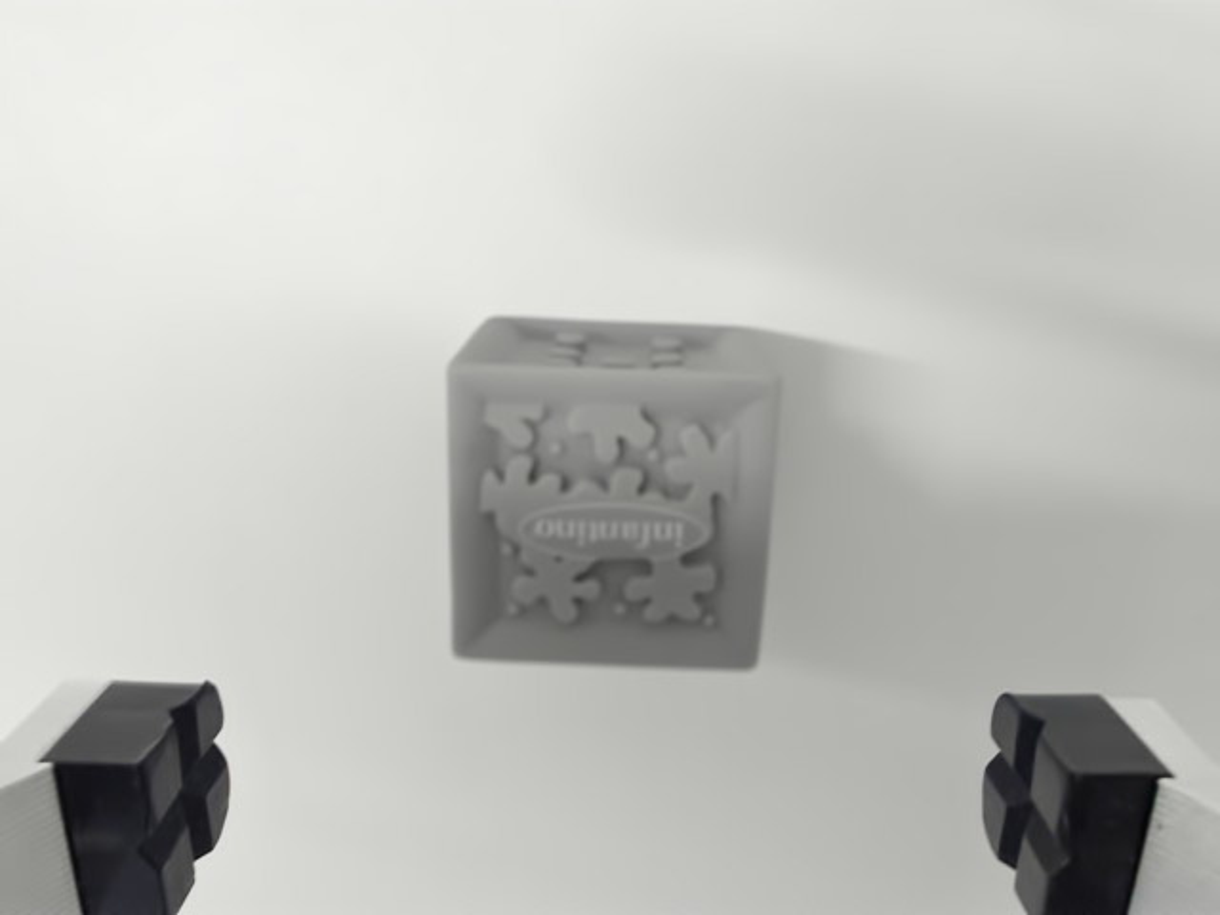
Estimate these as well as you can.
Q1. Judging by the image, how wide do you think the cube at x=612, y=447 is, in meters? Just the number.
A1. 0.054

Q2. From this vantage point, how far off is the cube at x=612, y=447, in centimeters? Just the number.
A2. 15.8

